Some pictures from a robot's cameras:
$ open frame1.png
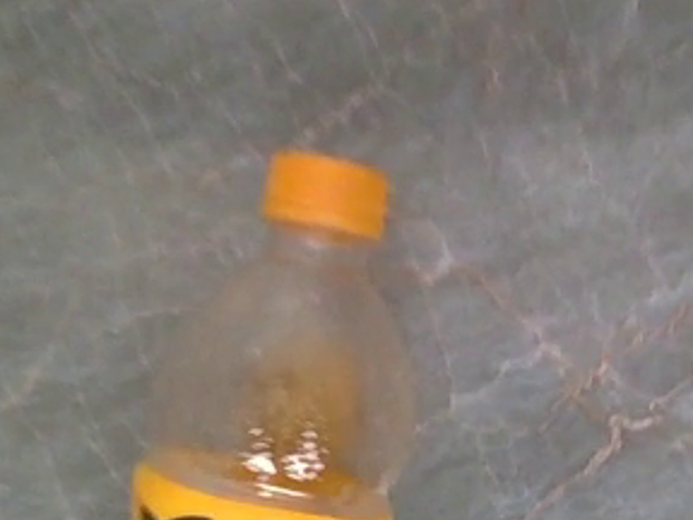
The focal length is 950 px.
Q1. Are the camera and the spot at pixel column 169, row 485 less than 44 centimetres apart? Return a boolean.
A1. True

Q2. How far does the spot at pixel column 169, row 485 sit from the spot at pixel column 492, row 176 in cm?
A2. 12 centimetres.

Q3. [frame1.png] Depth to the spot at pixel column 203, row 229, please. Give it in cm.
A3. 28 centimetres.

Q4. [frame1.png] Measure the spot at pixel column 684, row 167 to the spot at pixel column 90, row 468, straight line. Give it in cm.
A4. 19 centimetres.

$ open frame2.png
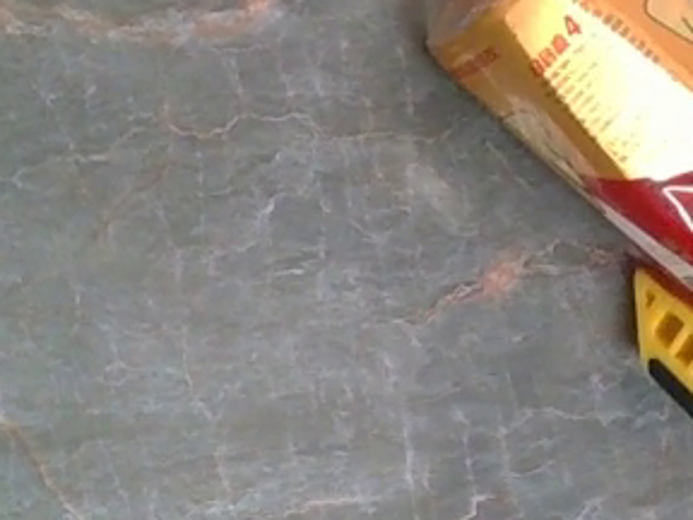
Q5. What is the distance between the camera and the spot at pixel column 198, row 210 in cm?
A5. 27 centimetres.

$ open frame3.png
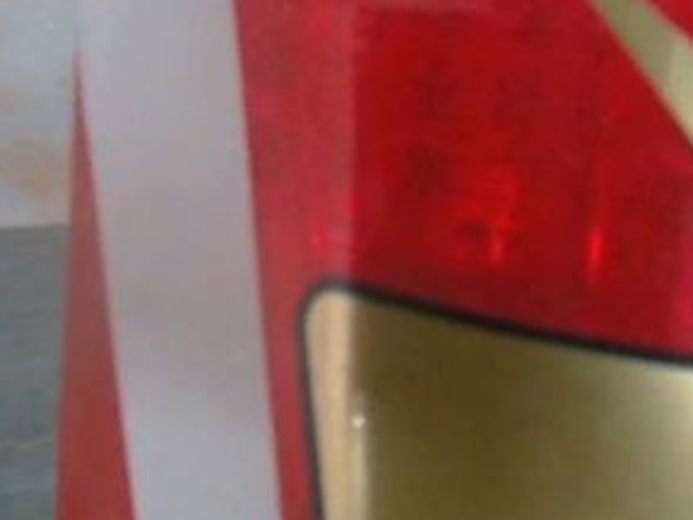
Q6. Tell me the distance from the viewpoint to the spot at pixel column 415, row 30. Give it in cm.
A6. 6 centimetres.

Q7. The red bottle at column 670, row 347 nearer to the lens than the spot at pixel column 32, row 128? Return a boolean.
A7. True

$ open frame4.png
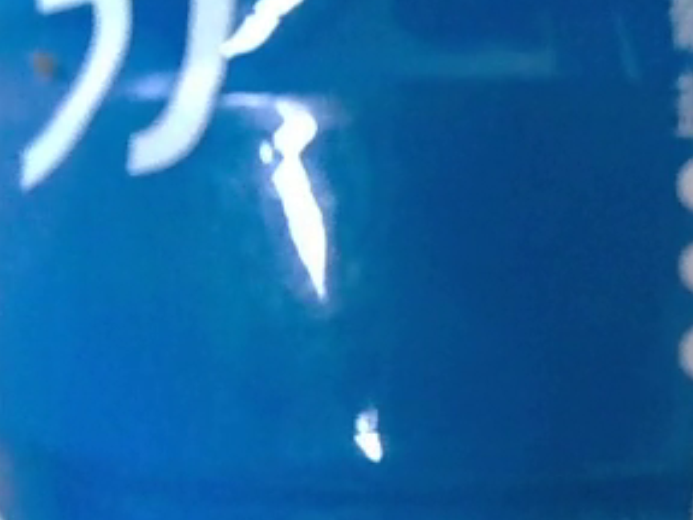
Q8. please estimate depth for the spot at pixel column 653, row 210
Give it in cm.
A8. 5 centimetres.

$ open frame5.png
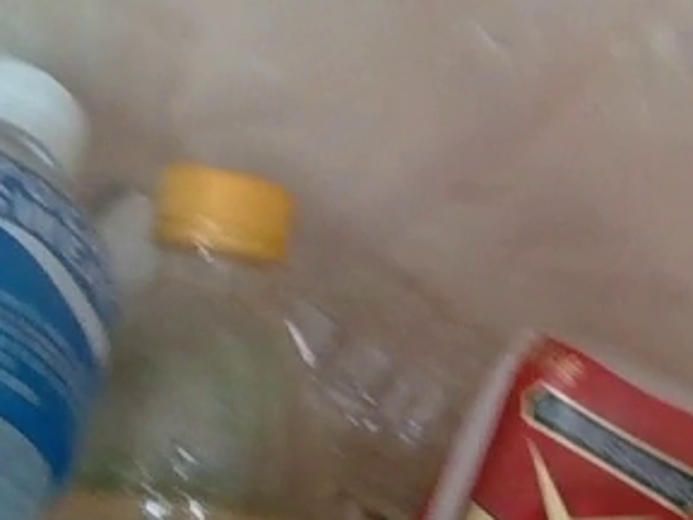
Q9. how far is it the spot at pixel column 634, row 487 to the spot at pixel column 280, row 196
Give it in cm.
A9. 10 centimetres.

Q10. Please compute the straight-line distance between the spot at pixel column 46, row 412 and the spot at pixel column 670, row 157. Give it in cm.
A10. 14 centimetres.

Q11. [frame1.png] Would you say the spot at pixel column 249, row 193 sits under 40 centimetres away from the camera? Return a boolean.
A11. True

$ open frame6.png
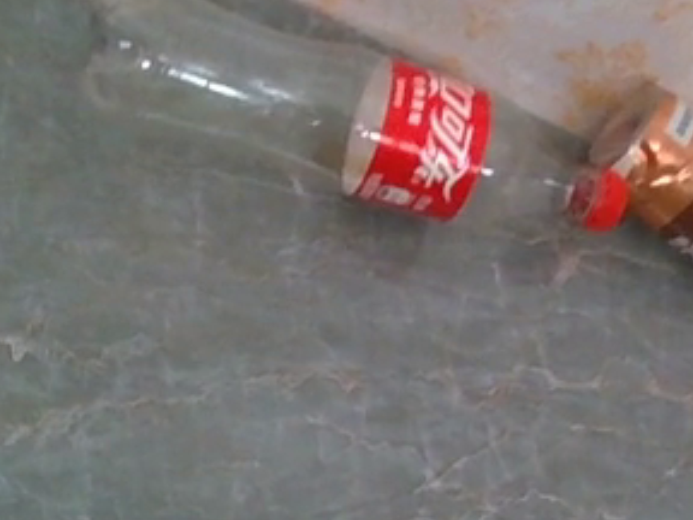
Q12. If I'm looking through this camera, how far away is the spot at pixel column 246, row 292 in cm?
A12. 40 centimetres.

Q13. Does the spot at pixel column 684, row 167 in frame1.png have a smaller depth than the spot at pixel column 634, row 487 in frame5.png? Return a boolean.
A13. False

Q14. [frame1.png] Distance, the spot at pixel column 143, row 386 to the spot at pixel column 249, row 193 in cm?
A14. 6 centimetres.

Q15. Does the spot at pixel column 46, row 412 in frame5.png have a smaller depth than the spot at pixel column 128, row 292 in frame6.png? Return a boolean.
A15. True

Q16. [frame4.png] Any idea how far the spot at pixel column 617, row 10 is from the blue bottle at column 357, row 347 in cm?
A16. 2 centimetres.

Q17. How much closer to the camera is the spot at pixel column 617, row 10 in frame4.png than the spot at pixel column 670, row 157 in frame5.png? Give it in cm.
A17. 16 centimetres.

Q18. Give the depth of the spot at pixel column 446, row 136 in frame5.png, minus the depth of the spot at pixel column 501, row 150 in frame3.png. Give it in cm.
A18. 18 centimetres.

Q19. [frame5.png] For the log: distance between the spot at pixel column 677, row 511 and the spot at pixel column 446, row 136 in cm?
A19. 11 centimetres.

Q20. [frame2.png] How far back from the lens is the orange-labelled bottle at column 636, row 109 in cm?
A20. 27 centimetres.

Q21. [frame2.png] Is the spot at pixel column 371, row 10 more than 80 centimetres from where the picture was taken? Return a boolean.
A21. False

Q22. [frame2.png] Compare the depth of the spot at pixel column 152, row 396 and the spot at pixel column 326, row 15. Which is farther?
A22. The spot at pixel column 326, row 15.

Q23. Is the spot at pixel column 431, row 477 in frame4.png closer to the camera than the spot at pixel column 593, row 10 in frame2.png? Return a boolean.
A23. True

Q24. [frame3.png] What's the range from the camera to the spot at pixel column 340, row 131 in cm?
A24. 6 centimetres.

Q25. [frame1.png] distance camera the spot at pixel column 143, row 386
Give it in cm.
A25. 28 centimetres.

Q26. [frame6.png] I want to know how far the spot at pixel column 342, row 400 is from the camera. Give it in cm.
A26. 39 centimetres.

